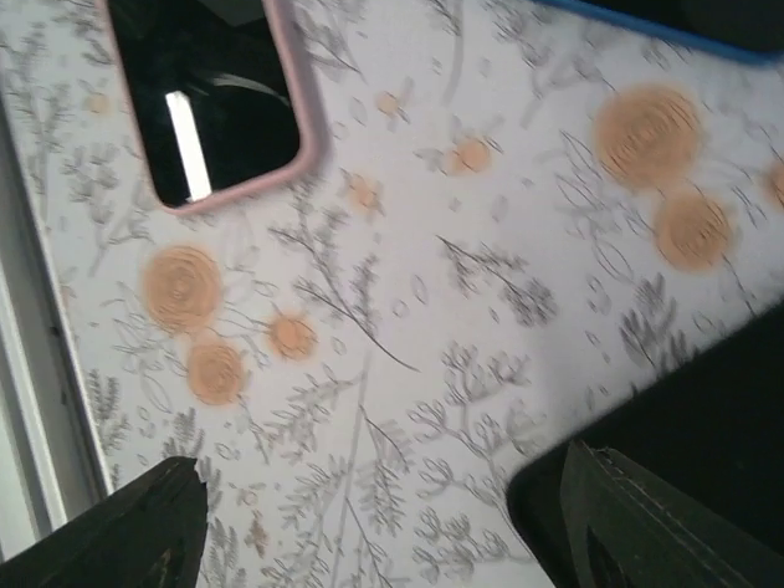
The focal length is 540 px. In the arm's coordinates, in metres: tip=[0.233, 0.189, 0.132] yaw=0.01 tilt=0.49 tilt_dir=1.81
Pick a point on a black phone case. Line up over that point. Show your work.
Black phone case: pixel (732, 429)
Where the gripper would land: (436, 386)
Offset right in the image ≈ 0.110 m
Offset up in the image ≈ -0.013 m
Image right, in the arm's axes = (cos(yaw), sin(yaw)) = (cos(0.01), sin(0.01)) = (1.000, 0.010)
Image up, in the arm's axes = (-sin(yaw), cos(yaw)) = (-0.010, 1.000)
Move = offset right × image right + offset up × image up = 0.110 × (1.000, 0.010) + (-0.013) × (-0.010, 1.000) = (0.110, -0.012) m
Goal = tip + move = (0.233, 0.189) + (0.110, -0.012) = (0.343, 0.177) m
Length of the move = √(0.110² + (-0.012)²) = 0.111 m
Lined up before moving (within 0.02 m)? 0.111 ≥ 0.02, so no
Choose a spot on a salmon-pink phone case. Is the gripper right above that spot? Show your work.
Salmon-pink phone case: pixel (300, 97)
Where the gripper would land: (436, 386)
Offset right in the image ≈ -0.053 m
Offset up in the image ≈ 0.118 m
Image right, in the arm's axes = (cos(yaw), sin(yaw)) = (cos(0.01), sin(0.01)) = (1.000, 0.010)
Image up, in the arm's axes = (-sin(yaw), cos(yaw)) = (-0.010, 1.000)
Move = offset right × image right + offset up × image up = -0.053 × (1.000, 0.010) + 0.118 × (-0.010, 1.000) = (-0.054, 0.117) m
Goal = tip + move = (0.233, 0.189) + (-0.054, 0.117) = (0.179, 0.306) m
Length of the move = √((-0.054)² + 0.117²) = 0.129 m
Lined up (within 0.02 m)? 0.129 ≥ 0.02, so no
